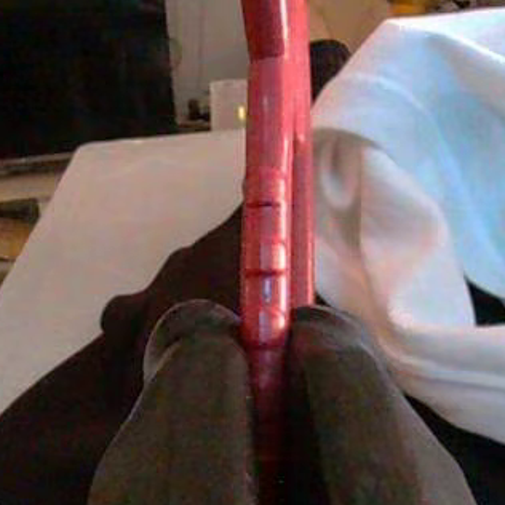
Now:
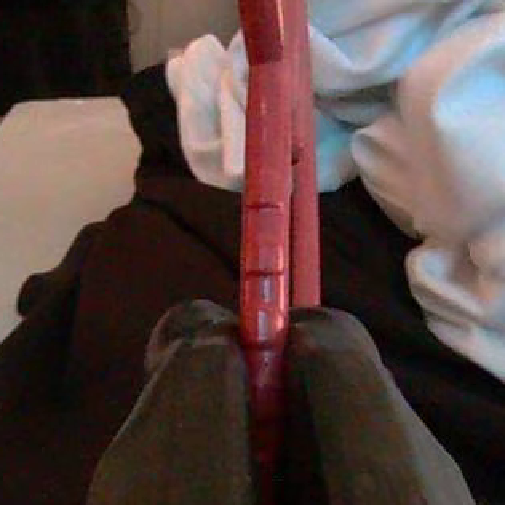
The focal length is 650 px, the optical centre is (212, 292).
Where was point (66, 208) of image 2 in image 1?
[146, 246]
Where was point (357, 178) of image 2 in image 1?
hidden
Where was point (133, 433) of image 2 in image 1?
on the gripper
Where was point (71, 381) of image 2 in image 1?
hidden
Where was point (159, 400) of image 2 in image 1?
on the gripper
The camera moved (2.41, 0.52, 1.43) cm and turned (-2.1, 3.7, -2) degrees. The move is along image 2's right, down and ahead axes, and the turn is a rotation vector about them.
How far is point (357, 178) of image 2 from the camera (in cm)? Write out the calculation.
Same point in image 1: hidden, so can't triangulate
Depth ≈ 30.1 cm
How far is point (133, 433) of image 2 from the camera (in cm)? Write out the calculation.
Same point in image 1: it moves with the camera, so can't triangulate
Depth ≈ 6.7 cm
